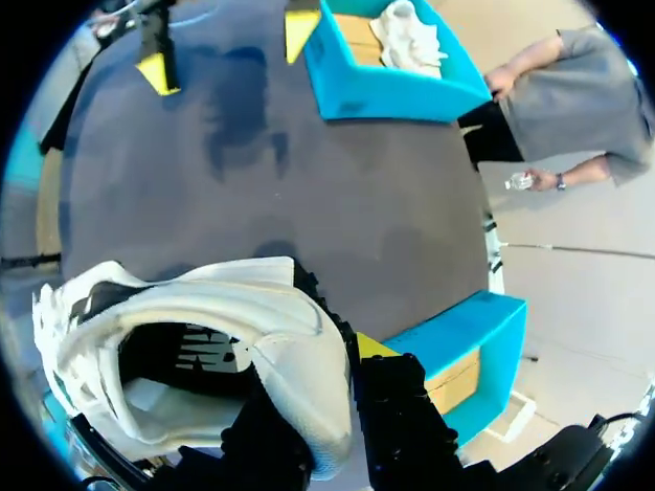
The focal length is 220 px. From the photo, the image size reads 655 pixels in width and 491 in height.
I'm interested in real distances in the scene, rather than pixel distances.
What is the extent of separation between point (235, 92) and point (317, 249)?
31.3cm

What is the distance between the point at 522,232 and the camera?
3.537 feet

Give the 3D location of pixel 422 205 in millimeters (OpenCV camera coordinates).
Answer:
(175, -75, 380)

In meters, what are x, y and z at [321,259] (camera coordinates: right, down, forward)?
(-0.009, 0.021, 0.339)

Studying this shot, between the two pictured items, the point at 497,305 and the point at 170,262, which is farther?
the point at 497,305

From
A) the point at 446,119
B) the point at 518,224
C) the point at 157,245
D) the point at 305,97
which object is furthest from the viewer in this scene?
the point at 518,224

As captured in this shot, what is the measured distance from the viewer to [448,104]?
29.9 centimetres

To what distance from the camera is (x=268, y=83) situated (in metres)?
0.30

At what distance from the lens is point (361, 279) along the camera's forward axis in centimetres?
35.6

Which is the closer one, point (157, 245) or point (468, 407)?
point (157, 245)

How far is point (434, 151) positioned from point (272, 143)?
0.32 meters

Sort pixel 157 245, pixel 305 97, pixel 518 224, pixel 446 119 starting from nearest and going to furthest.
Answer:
pixel 157 245 → pixel 305 97 → pixel 446 119 → pixel 518 224

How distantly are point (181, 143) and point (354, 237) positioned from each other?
33.2 centimetres

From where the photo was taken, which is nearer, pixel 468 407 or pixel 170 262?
pixel 170 262

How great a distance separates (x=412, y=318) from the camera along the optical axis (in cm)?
38.4

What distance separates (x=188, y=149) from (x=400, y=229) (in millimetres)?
385

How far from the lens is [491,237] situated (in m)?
1.40

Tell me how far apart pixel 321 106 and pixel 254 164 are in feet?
0.48

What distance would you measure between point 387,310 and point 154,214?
17.02 inches

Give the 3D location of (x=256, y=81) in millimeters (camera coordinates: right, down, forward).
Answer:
(-130, -293, 298)

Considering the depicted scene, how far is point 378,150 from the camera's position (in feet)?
1.16

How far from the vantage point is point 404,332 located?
38.2 cm

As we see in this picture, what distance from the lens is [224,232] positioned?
30.3cm
